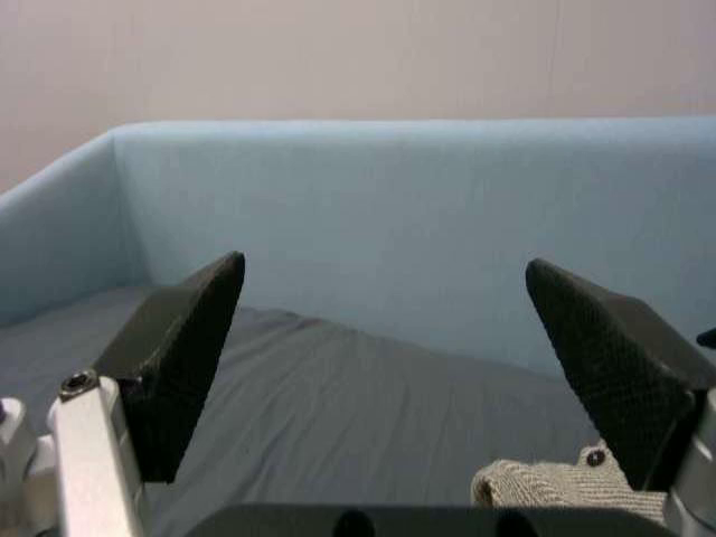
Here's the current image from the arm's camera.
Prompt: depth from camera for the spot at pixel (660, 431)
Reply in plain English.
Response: In this image, the depth of the spot at pixel (660, 431) is roughly 7.8 cm.

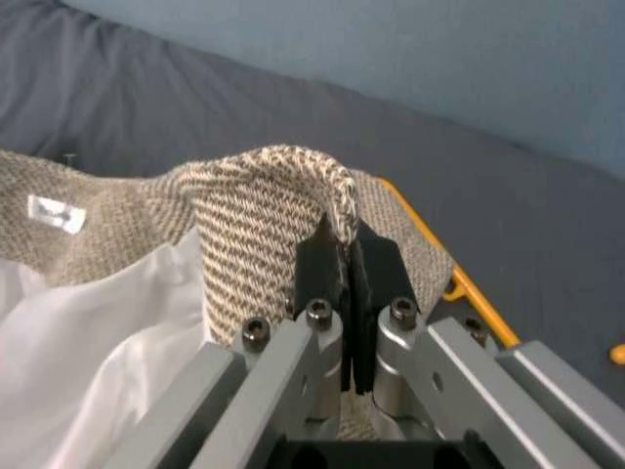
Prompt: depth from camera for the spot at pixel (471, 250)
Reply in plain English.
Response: In this image, the depth of the spot at pixel (471, 250) is roughly 31.4 cm.

